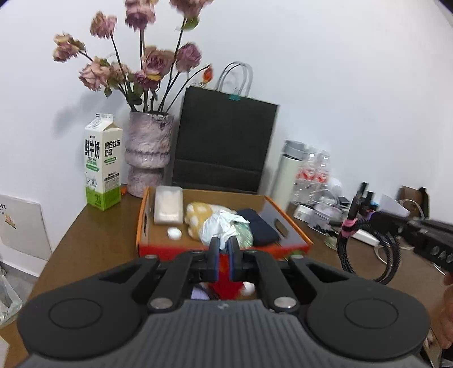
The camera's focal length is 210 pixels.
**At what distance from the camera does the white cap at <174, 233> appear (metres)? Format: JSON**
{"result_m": 0.433}

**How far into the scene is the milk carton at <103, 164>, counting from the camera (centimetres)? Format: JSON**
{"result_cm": 42.4}

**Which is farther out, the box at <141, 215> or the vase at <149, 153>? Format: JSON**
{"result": "vase"}

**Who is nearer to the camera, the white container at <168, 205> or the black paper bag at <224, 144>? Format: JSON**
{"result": "white container"}

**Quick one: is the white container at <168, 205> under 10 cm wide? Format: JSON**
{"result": true}

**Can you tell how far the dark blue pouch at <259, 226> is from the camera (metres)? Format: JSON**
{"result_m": 0.488}

